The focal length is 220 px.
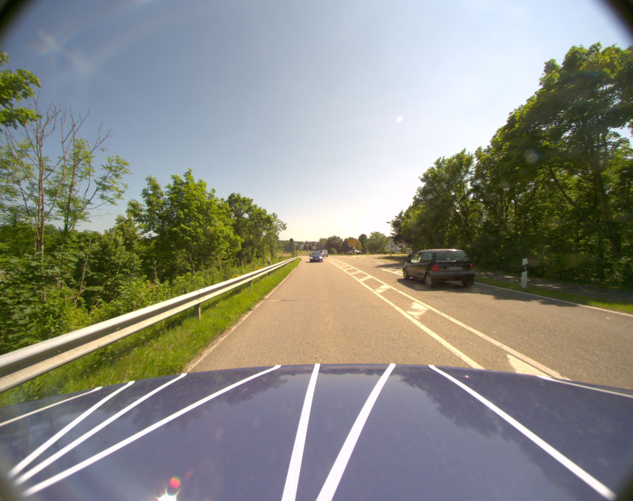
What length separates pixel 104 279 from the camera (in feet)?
36.9

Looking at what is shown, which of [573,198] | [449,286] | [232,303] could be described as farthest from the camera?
[573,198]

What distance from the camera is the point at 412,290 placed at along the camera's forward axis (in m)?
8.52

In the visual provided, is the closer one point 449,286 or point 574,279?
point 449,286

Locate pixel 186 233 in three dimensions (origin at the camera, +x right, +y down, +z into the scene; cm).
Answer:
(-982, -144, 1661)

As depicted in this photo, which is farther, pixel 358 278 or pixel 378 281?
pixel 358 278

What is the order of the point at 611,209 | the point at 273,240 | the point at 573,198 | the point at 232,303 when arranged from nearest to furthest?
1. the point at 232,303
2. the point at 611,209
3. the point at 573,198
4. the point at 273,240

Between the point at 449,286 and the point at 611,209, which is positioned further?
the point at 611,209

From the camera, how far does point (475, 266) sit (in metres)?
6.71

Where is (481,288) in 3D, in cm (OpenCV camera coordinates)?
(489, 104, 663)

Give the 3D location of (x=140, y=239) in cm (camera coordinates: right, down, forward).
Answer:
(-1117, -82, 1399)

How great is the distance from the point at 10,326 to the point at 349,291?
316 inches

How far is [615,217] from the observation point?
10.4 metres

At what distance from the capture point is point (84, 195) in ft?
24.0

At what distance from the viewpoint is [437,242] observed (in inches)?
1105

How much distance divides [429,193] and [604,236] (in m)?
12.3

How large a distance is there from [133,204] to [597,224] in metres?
26.4

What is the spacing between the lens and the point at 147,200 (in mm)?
16617

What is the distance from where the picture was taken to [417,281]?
929cm

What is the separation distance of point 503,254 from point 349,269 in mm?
11092

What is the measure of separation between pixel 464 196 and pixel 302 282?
52.3ft

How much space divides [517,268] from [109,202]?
75.2ft

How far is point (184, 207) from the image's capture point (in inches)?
622
